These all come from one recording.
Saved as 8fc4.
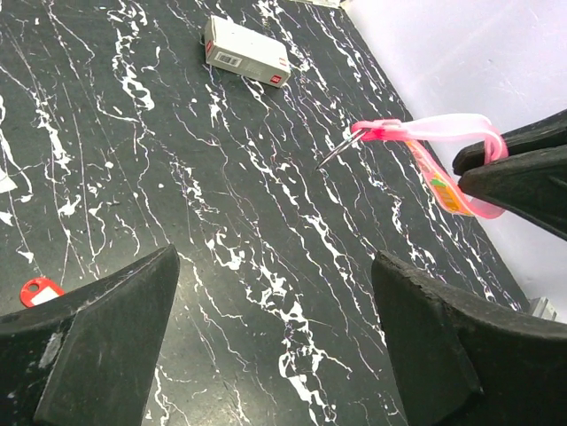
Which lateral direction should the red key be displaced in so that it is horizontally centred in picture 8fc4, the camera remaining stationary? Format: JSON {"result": "right"}
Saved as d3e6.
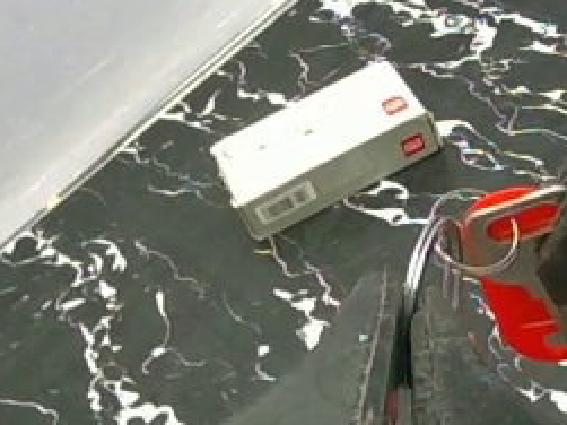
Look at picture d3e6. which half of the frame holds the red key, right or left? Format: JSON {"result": "right"}
